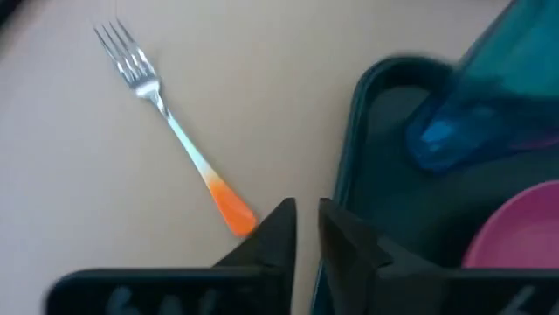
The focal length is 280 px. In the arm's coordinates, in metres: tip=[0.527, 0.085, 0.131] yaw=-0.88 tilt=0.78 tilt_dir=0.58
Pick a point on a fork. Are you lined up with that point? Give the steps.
Fork: at (229, 206)
Spot straight below the gripper: (278, 250)
Error right in the picture ≈ -0.040 m
Error up in the picture ≈ 0.032 m
Picture right, in the arm's axes = (cos(yaw), sin(yaw)) = (cos(-0.88), sin(-0.88)) = (0.637, -0.771)
Picture up, in the arm's axes = (-sin(yaw), cos(yaw)) = (0.771, 0.637)
Move = error right × picture right + error up × picture up = -0.040 × (0.637, -0.771) + 0.032 × (0.771, 0.637) = (-0.001, 0.051) m
New position = tip + move = (0.527, 0.085) + (-0.001, 0.051) = (0.526, 0.136) m
Length of the move = √((-0.001)² + 0.051²) = 0.051 m
Lined up (within 0.02 m)? 0.051 ≥ 0.02, so no
